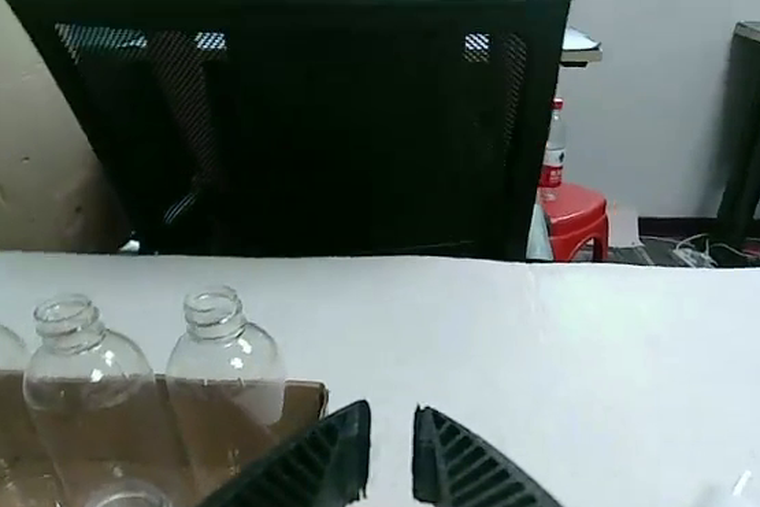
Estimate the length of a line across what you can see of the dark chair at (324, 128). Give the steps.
Physical span ≈ 46.9 cm
Endpoints: (82, 128), (548, 128)
Apparent span = 548 - 82 = 466 px
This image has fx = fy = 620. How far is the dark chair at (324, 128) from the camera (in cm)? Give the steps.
Depth = focal length * physical span / apparent span = 620 * 46.9 / 466 = 62.4 cm
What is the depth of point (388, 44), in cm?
50.1
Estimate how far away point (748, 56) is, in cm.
215.7
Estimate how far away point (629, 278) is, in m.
0.466
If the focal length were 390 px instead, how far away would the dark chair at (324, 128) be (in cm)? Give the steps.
Depth = focal length * physical span / apparent span = 390 * 46.9 / 466 = 39.3 cm
